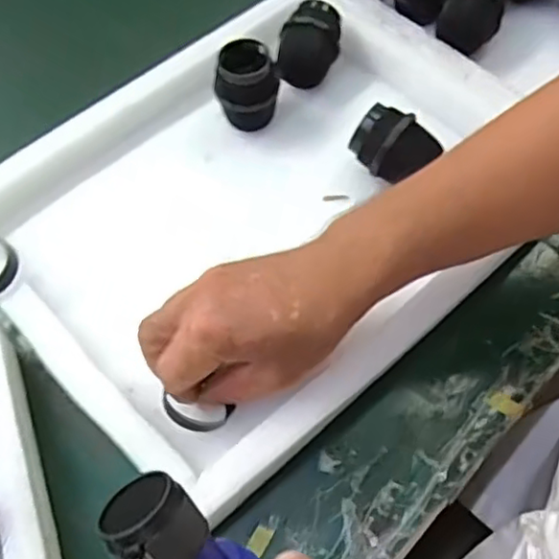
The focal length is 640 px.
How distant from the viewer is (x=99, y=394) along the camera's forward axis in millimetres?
378

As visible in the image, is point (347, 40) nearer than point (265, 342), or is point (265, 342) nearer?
point (265, 342)

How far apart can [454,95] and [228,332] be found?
288 millimetres

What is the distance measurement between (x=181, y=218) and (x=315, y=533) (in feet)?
0.792

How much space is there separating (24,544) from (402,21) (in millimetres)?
466

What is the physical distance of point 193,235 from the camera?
47.7 centimetres

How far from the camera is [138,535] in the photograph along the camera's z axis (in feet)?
0.618

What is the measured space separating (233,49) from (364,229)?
0.696 feet

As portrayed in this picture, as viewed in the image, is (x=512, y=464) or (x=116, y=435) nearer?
(x=116, y=435)

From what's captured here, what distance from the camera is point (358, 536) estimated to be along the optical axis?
0.371 meters

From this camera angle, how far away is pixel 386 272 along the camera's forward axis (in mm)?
339

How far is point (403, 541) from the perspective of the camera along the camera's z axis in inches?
14.52

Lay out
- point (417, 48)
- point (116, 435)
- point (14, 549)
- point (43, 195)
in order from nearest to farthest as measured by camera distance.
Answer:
point (14, 549), point (116, 435), point (43, 195), point (417, 48)

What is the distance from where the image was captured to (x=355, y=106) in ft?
1.690

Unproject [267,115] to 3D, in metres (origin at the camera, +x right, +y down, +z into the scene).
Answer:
(-0.009, -0.126, 0.499)

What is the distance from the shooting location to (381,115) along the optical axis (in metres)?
0.453

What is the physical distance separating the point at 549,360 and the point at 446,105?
0.211 m

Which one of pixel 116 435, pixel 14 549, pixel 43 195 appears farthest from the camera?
pixel 43 195

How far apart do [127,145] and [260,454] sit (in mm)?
258

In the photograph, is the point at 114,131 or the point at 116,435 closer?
the point at 116,435

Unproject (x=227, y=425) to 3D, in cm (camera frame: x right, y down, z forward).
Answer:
(-3.1, 8.8, 38.4)

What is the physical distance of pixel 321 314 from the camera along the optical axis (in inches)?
13.25

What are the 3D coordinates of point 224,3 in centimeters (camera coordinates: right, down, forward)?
(-8.1, -40.9, 97.1)
